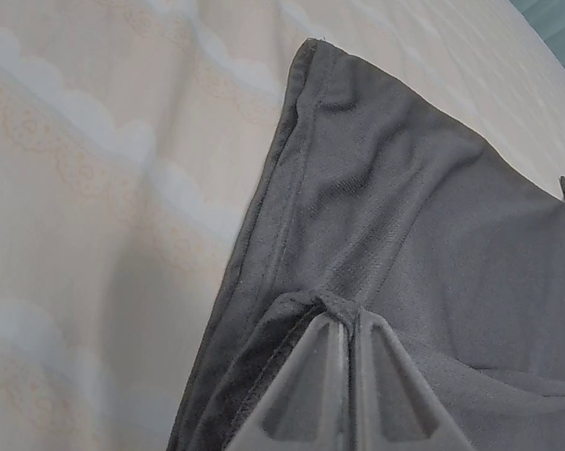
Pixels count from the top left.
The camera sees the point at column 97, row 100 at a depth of 0.12 m.
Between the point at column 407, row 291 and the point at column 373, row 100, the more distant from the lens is the point at column 373, row 100.
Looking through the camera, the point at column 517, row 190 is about 0.25 m away.
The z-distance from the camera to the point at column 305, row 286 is 0.14 m.
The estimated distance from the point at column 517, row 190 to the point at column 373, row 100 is 0.19 m.
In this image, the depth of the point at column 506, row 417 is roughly 0.16 m.
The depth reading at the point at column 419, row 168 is 0.19 m.
